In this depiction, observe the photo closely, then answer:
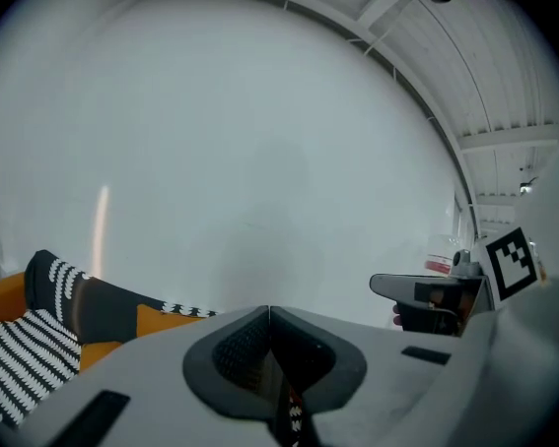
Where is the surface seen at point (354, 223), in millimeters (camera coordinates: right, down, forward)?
(372, -6, 703)

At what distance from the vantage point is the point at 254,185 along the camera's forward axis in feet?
1.76

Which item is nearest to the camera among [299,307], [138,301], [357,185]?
[138,301]

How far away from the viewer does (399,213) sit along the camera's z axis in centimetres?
85.1

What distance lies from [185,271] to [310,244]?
498mm

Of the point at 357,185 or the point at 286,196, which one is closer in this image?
the point at 286,196

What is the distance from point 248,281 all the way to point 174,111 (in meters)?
0.72

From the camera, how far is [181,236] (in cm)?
45.5

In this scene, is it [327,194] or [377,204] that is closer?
[327,194]

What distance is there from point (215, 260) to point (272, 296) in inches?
10.86

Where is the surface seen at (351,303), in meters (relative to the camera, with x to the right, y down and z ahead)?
(0.408, 0.442, 0.725)

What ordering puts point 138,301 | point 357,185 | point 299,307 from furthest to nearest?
point 357,185
point 299,307
point 138,301

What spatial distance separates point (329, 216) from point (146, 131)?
823 mm

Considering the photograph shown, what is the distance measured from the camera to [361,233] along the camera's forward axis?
72.3cm

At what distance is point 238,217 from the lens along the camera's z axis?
1.701ft

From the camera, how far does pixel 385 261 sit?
816 mm

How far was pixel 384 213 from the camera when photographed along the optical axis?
791 mm

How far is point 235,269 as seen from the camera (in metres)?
0.52

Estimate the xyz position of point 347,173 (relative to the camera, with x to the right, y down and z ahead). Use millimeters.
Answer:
(330, -244, 682)

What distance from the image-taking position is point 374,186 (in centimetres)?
75.1

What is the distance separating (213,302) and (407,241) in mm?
1275

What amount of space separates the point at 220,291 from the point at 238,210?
31.6cm

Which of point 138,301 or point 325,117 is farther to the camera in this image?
point 325,117
